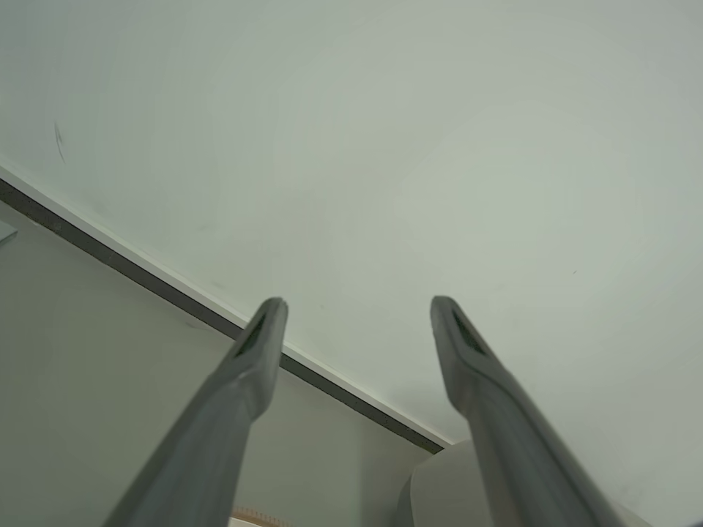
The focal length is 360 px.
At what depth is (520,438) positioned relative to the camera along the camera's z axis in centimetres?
6.2

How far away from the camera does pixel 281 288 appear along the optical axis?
28.77 inches

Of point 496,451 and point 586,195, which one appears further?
point 586,195

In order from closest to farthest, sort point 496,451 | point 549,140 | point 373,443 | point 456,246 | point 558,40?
point 496,451
point 558,40
point 549,140
point 456,246
point 373,443

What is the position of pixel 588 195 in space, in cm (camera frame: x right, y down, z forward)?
(42.8, -12.2, 64.1)

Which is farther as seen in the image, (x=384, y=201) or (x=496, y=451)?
(x=384, y=201)

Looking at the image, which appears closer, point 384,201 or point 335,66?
point 335,66

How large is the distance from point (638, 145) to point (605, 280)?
272 millimetres

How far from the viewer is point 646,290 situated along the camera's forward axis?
2.409 ft

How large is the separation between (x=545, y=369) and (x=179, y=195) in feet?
2.916

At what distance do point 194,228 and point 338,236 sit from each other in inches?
10.64

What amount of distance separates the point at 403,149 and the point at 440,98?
0.094 metres

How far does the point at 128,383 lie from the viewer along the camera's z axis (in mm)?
569

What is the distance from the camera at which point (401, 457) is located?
2.954 feet

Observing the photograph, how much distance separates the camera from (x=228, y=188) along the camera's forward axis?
632 millimetres

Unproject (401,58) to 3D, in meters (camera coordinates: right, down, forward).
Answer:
(0.075, -0.305, 0.541)

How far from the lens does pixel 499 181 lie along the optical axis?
630 millimetres

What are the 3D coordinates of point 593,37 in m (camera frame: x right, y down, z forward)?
(0.358, -0.335, 0.523)

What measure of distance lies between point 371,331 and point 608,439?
0.803 metres

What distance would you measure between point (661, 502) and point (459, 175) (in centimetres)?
144.6

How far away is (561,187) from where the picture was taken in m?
0.635

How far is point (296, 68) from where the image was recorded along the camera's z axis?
0.546 m

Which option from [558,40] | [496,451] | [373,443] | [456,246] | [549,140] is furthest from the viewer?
[373,443]
